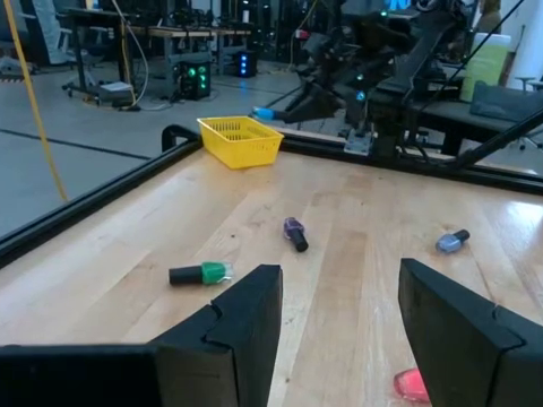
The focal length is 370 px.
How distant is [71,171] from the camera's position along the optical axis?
102.68 inches

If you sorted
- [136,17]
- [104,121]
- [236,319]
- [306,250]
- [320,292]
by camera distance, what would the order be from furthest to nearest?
[136,17] > [104,121] > [306,250] > [320,292] > [236,319]

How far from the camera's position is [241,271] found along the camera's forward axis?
39.7 centimetres

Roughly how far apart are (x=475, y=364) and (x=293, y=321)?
0.929ft

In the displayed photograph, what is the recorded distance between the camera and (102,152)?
294.7 cm

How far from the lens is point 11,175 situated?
99.55 inches

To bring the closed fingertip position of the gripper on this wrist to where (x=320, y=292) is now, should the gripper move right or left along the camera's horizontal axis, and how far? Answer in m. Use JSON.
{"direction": "right", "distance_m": 0.031}

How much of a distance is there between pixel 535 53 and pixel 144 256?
501.0 cm

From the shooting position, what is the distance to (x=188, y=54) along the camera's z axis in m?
4.26

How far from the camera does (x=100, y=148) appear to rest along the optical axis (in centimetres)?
301.3

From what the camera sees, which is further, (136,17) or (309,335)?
(136,17)

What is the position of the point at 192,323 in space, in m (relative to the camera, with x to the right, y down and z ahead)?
(-0.014, 0.022, 0.067)

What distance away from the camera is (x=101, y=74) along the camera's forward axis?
15.639 ft

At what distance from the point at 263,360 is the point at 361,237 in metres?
0.42

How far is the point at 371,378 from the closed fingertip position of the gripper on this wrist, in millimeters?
218

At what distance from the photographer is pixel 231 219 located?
0.50 meters

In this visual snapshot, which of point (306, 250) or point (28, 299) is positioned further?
point (306, 250)

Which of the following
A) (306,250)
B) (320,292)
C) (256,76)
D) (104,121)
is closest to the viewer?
(320,292)

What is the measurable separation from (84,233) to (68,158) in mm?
2677

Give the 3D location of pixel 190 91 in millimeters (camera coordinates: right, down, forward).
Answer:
(-926, -1305, 4353)

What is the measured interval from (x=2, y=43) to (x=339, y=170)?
6189 millimetres

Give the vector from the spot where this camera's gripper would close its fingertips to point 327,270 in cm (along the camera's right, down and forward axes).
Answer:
(4.3, 5.6, 29.9)

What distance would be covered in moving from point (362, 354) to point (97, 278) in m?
0.26

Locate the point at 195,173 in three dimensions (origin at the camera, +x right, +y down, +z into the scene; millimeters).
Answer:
(-127, -50, 633)

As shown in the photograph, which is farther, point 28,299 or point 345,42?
point 345,42

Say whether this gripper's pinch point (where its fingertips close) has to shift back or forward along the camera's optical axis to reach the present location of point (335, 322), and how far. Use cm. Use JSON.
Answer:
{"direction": "forward", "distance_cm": 22.7}

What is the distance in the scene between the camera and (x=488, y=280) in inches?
15.96
